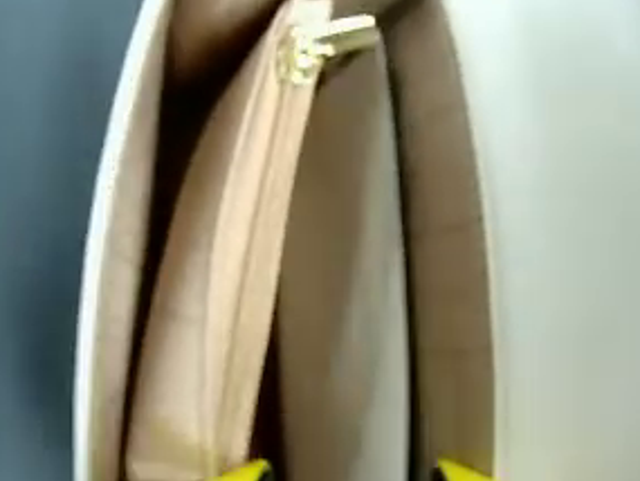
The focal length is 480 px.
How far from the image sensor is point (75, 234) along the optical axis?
16.9cm

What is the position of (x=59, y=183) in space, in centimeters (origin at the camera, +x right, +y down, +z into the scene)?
(-10.2, -2.4, 16.7)

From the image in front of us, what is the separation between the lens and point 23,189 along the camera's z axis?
15.8cm

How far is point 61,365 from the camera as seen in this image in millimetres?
158

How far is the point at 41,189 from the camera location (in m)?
0.162

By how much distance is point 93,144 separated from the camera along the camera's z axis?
17.8 cm

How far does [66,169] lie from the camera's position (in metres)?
0.170

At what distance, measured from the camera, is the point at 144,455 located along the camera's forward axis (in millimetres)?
96

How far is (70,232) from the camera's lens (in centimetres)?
16.8

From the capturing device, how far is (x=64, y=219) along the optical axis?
167 mm
